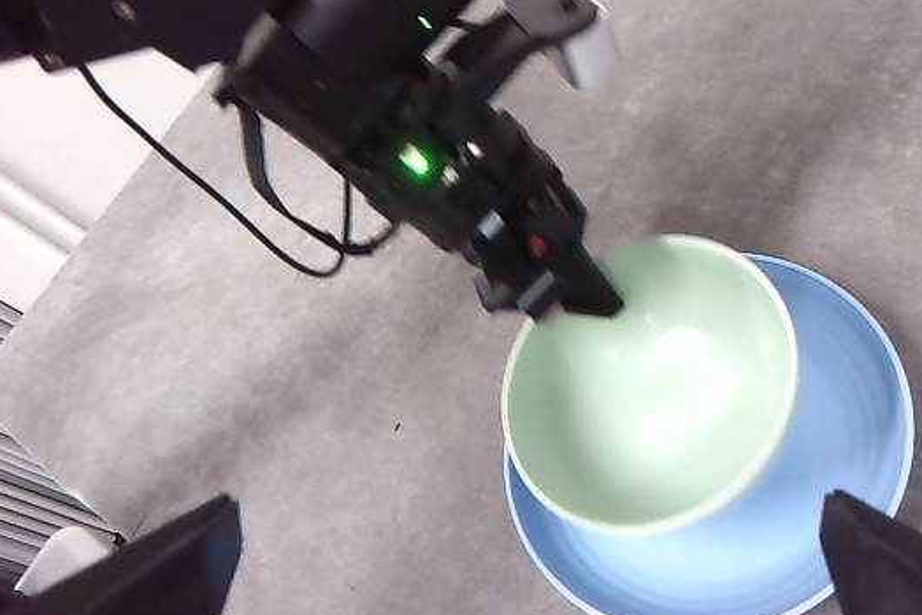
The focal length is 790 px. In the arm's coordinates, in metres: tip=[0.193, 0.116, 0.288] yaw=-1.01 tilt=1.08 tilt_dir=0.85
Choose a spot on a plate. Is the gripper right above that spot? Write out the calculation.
Plate: at (850, 436)
Where the gripper would land: below the picture
Error right in the picture ~ 0.036 m
Error up in the picture ~ 0.130 m
Picture right, in the arm's axes = (cos(yaw), sin(yaw)) = (cos(-1.01), sin(-1.01)) = (0.532, -0.847)
Picture up, in the arm's axes = (-sin(yaw), cos(yaw)) = (0.847, 0.532)
Move = error right * picture right + error up * picture up = 0.036 * (0.532, -0.847) + 0.130 * (0.847, 0.532) = (0.129, 0.039) m
New position = tip + move = (0.193, 0.116) + (0.129, 0.039) = (0.322, 0.155) m
Distance to move = sqrt(0.129**2 + 0.039**2) = 0.135 m
Lined up (within 0.02 m)? 0.135 >= 0.02, so no
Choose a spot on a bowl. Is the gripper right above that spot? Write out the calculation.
Bowl: at (648, 383)
Where the gripper would land: below the picture
Error right in the picture ~ -0.048 m
Error up in the picture ~ 0.162 m
Picture right, in the arm's axes = (cos(yaw), sin(yaw)) = (cos(-1.01), sin(-1.01)) = (0.532, -0.847)
Picture up, in the arm's axes = (-sin(yaw), cos(yaw)) = (0.847, 0.532)
Move = error right * picture right + error up * picture up = -0.048 * (0.532, -0.847) + 0.162 * (0.847, 0.532) = (0.112, 0.127) m
New position = tip + move = (0.193, 0.116) + (0.112, 0.127) = (0.305, 0.243) m
Distance to move = sqrt(0.112**2 + 0.127**2) = 0.169 m
Lined up (within 0.02 m)? 0.169 >= 0.02, so no
